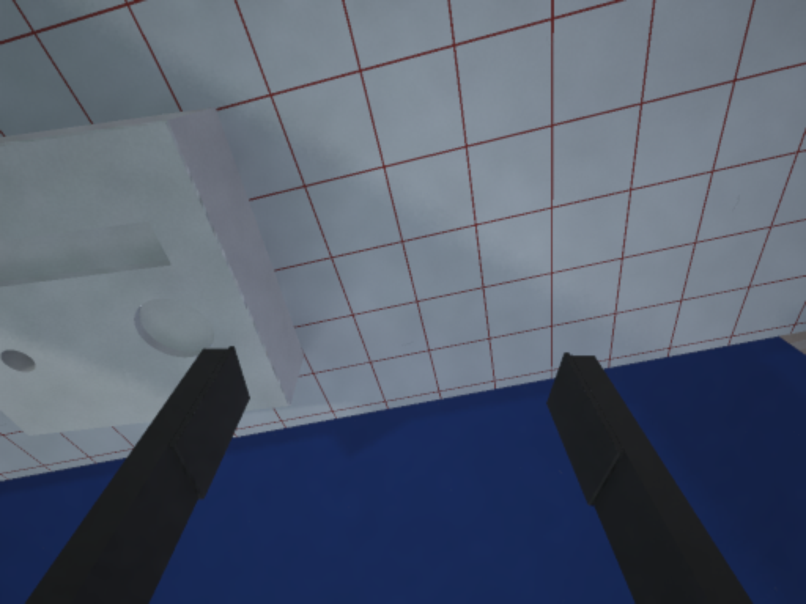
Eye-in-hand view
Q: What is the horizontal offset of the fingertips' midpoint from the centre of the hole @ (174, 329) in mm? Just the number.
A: 74
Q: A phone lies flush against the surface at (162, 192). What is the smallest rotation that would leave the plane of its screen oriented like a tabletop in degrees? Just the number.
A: 0
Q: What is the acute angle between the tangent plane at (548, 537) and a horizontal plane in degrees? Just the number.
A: 90
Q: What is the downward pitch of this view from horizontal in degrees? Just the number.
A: 56
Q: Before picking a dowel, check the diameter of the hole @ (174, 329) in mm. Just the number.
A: 25
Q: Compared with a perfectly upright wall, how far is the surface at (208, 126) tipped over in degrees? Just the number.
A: 0
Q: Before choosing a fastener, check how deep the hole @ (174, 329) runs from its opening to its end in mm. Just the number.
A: 3
